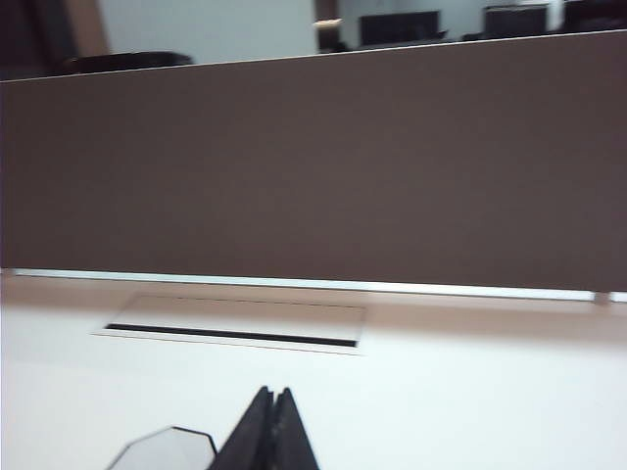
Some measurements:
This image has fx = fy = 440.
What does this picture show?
A dark gripper tip points over a white desk with a dark brown divider along its back edge, and blurry dark objects are visible beyond the divider.

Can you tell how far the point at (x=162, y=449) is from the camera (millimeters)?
Around 329 millimeters

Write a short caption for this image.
A gripper over a bare white desk facing a dark brown divider.

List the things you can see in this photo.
A white desk with an inset rectangular panel, a dark brown divider, a dark gripper tip, a pale dark-edged object partly in view, and blurry dark objects in the background.

